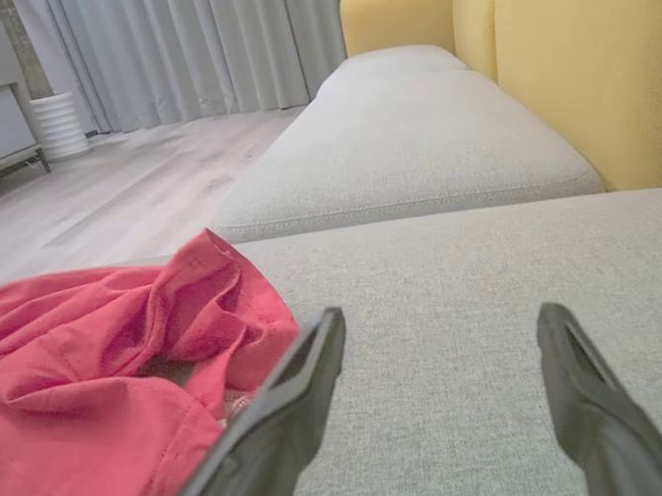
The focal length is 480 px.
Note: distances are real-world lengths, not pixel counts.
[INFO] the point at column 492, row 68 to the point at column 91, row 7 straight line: 324 cm
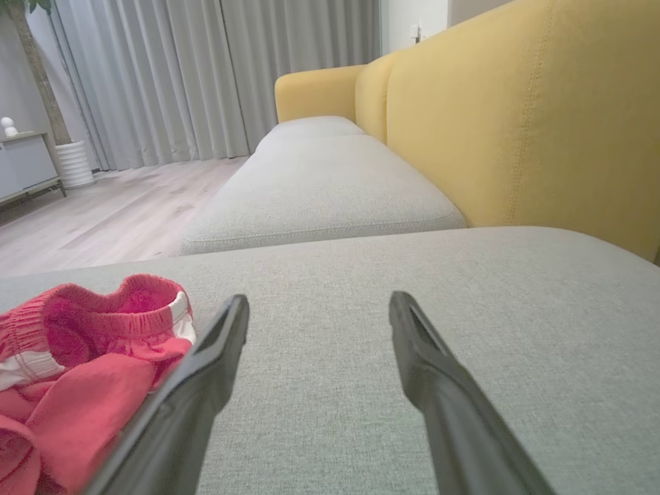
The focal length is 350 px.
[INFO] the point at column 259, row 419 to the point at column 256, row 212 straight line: 53 cm
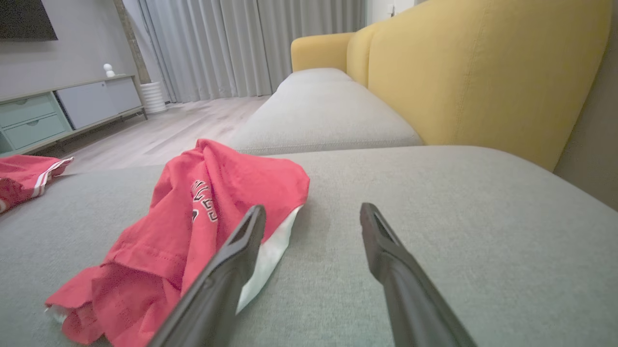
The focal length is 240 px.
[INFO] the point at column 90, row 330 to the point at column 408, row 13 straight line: 115 cm
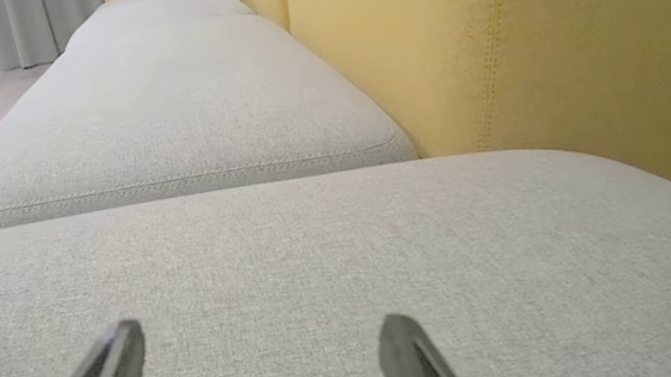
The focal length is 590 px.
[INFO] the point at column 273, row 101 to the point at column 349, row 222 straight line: 40 cm
